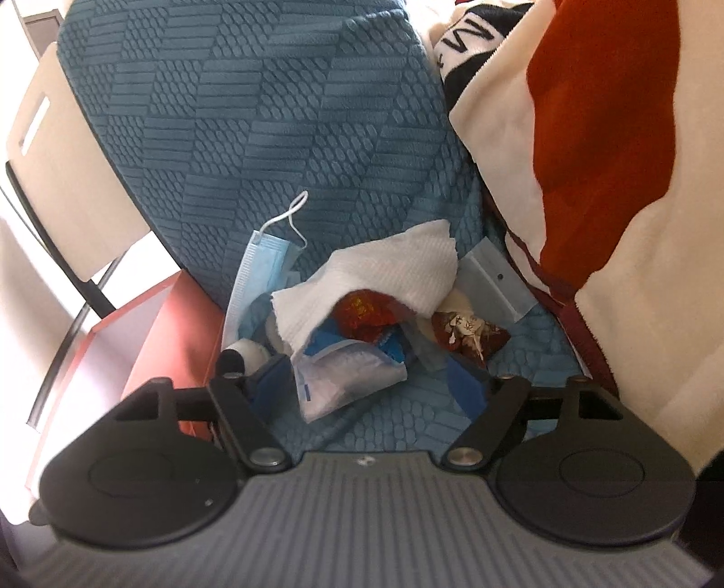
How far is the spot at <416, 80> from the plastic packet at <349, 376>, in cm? Straight line: 26.1 centimetres.
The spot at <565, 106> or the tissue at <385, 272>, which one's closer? The spot at <565, 106> is the nearer one.
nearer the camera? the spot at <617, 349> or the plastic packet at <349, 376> Looks like the spot at <617, 349>.
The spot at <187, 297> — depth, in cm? Its depth is about 38.3 centimetres.
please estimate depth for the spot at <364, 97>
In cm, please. Maybe 27.0 centimetres.
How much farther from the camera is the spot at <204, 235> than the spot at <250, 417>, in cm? Approximately 29.0 centimetres.
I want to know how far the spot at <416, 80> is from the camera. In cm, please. I'd say 25.8 centimetres.
